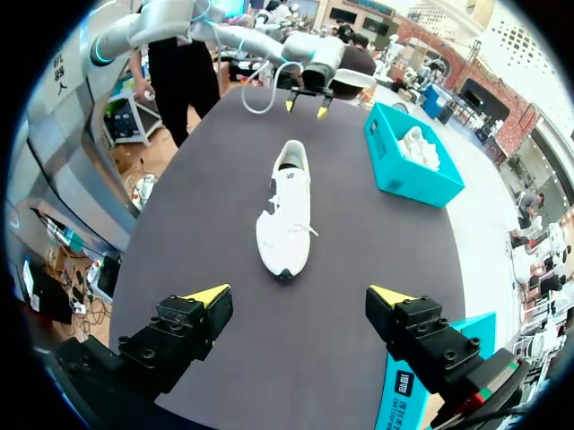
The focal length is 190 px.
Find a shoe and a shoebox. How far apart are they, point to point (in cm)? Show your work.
Shoe: at (283, 228), depth ≈ 33.9 cm
Shoebox: at (401, 176), depth ≈ 47.1 cm
Gap in the image plane ≈ 34.4 cm
Depth gap = 47.1 - 33.9 = 13.2 cm
Distance = sqrt(gap in the image plane^2 + depth gap^2) = sqrt(34.4^2 + 13.2^2) = 36.8 cm
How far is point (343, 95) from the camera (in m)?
1.593
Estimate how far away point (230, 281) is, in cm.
34.1
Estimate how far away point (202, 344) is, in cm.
6.4
